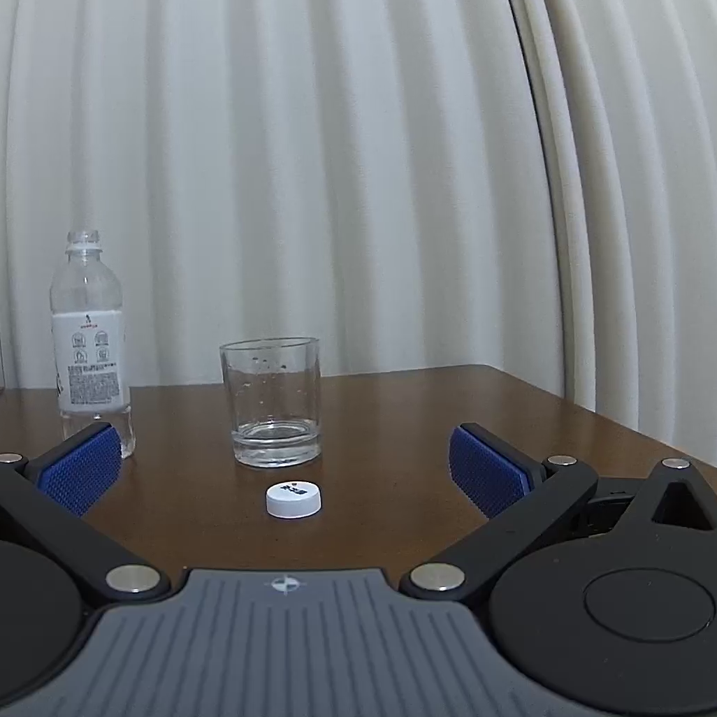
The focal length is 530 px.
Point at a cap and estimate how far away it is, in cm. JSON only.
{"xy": [287, 499], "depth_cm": 26.8}
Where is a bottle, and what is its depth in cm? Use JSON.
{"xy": [85, 297], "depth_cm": 36.9}
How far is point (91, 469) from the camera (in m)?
0.103
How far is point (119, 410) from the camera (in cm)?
37.9
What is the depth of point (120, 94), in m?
0.748
